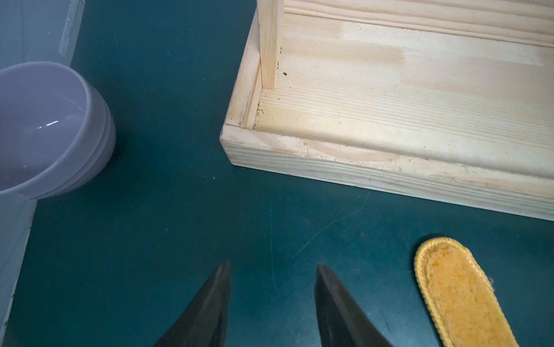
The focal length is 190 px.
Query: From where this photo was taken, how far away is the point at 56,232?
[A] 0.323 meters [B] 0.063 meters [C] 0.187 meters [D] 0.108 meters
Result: C
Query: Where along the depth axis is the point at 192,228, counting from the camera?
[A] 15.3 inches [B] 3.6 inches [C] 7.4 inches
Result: C
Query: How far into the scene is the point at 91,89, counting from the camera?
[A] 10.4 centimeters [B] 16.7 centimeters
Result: B
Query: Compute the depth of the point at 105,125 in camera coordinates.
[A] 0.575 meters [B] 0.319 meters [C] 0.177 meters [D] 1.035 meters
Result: C
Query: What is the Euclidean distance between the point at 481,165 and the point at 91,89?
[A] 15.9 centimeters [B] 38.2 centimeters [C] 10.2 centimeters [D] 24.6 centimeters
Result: B
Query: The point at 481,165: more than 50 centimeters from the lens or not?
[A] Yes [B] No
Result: B
